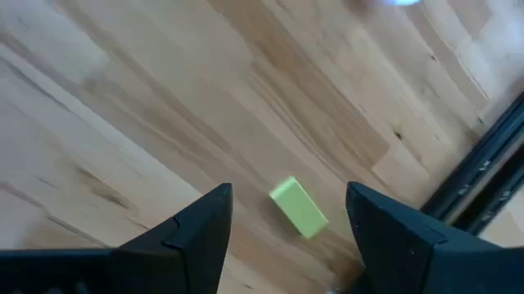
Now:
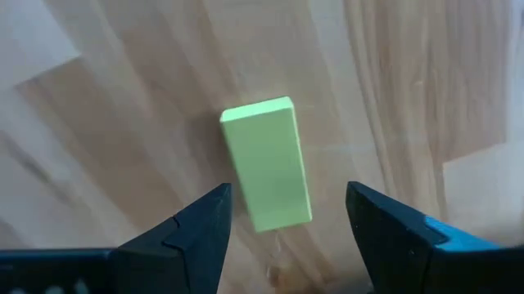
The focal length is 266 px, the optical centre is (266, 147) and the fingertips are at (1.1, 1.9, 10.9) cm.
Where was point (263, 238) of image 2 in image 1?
[312, 244]
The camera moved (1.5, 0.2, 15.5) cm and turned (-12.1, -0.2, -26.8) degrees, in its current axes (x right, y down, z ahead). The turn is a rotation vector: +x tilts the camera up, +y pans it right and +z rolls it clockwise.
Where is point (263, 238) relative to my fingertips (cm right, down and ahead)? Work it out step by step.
Match in image 1: (312, 244)
Lens distortion: small
With the camera's turn undone = (312, 244) rotated by (12.1, 0.2, 26.8) degrees = (277, 196)
Parallax in y = 196 − 238 = -42 px
Pixels from centre = 196 − 147 = 49 px
Depth = (focal length × move down − pixels from centre × move ahead) / parallax = (266 × 0.2 − 49 × 15.5) / (-42) = (53.2 − 759.5) / (-42) = -706.3 / (-42) = 16.8 cm
Right of the camera = (x − centre x) × depth / focal length = (263 − 266) × 16.8 / 266 = -0.2 cm
Down from the camera = (y − centre y) × depth / focal length = (238 − 147) × 16.8 / 266 = 5.7 cm
Offset = (right, down, depth) − fingertips = (-0.2, 5.7, 16.8) − (1.1, 1.9, 10.9) = (-1.3, 3.8, 5.9) cm
Between the fingers? no
